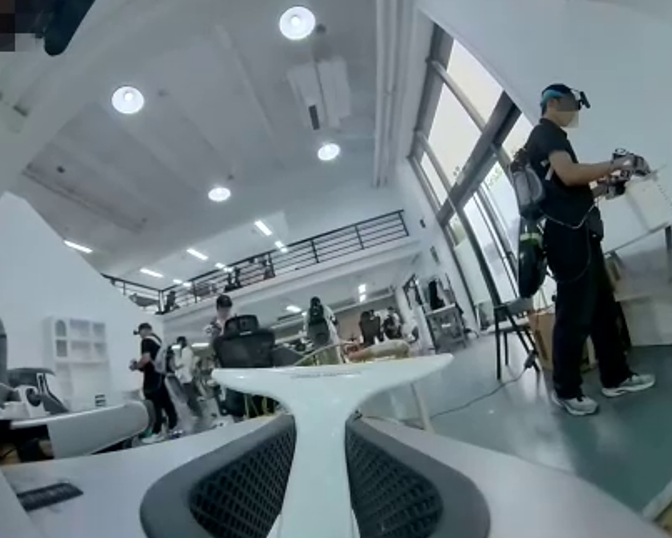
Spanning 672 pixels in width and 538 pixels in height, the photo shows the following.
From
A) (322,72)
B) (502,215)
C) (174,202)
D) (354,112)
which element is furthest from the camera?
(174,202)

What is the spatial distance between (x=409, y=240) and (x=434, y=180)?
1.70 m

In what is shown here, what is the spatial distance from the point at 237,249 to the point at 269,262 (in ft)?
3.73

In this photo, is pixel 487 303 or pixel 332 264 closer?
pixel 487 303

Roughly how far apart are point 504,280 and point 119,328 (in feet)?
21.53

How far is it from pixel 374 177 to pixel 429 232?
2.45 m

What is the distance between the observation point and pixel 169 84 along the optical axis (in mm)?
3488

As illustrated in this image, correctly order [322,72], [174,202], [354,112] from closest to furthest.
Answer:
1. [322,72]
2. [354,112]
3. [174,202]

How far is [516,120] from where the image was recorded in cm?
238.3

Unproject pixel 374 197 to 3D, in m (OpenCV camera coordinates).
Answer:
(1.091, -2.039, 6.986)

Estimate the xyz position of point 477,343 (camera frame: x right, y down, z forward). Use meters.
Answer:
(2.426, 1.246, 3.851)

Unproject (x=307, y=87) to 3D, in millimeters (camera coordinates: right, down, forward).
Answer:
(-495, -3401, 4139)

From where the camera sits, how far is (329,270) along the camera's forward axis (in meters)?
6.36

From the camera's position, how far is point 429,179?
5.47 m

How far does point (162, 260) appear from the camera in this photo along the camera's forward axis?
6.91 meters

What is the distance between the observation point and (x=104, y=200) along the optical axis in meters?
5.09

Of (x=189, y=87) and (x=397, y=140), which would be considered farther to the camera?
(x=397, y=140)

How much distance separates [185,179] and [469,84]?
6.32 meters

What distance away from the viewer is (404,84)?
3.91m

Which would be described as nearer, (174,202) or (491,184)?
(491,184)

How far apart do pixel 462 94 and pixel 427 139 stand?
174.6 cm

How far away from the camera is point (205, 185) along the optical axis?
6.09 meters

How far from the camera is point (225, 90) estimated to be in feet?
13.28
